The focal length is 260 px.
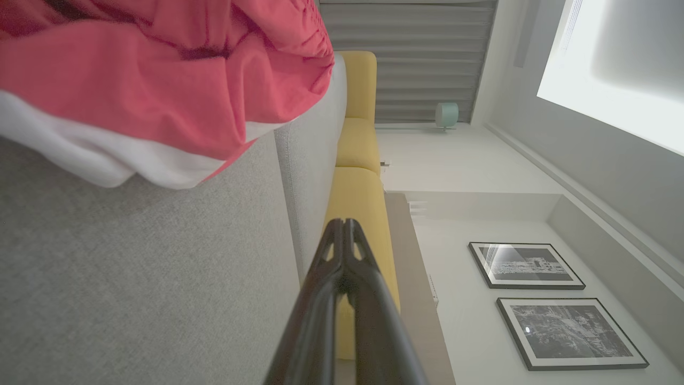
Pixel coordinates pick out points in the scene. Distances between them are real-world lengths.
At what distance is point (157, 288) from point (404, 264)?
1.447 m

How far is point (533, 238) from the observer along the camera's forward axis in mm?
2060

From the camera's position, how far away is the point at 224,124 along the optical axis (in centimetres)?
12.2

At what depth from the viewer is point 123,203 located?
0.451 ft

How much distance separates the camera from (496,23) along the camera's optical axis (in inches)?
121.59

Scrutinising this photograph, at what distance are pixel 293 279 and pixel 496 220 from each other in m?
2.302

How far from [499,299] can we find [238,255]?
1.753 m

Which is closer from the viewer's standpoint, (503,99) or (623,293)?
(623,293)

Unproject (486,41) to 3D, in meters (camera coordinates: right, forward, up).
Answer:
(1.849, 3.258, 2.074)

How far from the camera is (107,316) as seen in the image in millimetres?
130

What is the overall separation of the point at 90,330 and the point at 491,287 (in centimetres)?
194.3

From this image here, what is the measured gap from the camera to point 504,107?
3.407m

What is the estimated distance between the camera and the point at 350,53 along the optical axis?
2.661m

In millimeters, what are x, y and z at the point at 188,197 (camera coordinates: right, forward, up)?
(-111, 188, 5)

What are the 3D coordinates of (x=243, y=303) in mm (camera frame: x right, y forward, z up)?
(-104, 276, -105)

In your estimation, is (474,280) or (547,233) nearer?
(474,280)

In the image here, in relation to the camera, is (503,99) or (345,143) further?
(503,99)

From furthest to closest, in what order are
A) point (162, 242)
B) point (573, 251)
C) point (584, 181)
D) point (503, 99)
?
point (503, 99) > point (584, 181) > point (573, 251) > point (162, 242)

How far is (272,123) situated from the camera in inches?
7.12

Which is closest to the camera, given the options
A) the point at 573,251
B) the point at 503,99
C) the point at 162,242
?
the point at 162,242

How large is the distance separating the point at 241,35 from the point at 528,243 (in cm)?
244.0

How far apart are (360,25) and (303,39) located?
3.732 metres

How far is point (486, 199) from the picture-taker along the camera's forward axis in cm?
218.4
